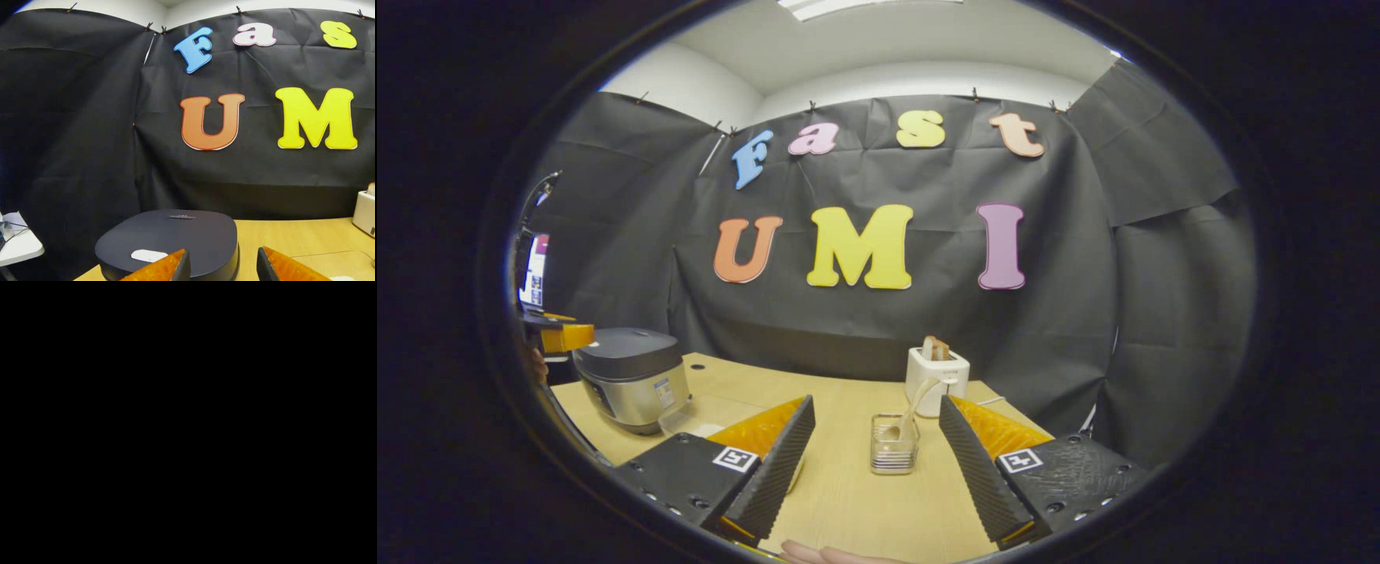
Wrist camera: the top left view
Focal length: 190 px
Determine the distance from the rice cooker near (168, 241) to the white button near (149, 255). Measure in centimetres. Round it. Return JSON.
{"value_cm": 5}
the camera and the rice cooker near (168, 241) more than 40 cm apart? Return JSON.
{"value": false}
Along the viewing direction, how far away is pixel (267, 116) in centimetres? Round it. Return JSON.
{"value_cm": 72}
